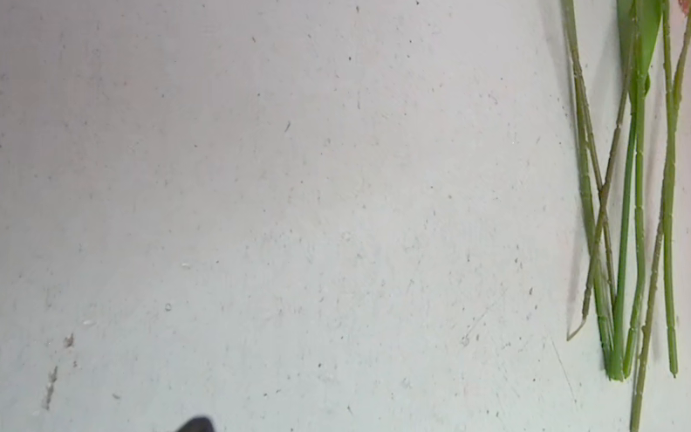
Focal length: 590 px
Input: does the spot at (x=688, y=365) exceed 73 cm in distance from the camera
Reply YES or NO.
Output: NO
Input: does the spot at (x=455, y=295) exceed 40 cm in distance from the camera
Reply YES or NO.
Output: NO
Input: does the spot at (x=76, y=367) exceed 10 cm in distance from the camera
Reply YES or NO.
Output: YES
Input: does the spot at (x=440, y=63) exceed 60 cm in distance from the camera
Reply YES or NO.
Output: NO
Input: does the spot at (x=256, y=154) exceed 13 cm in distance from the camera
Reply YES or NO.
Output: YES
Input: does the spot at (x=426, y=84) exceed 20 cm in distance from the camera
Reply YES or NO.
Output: YES
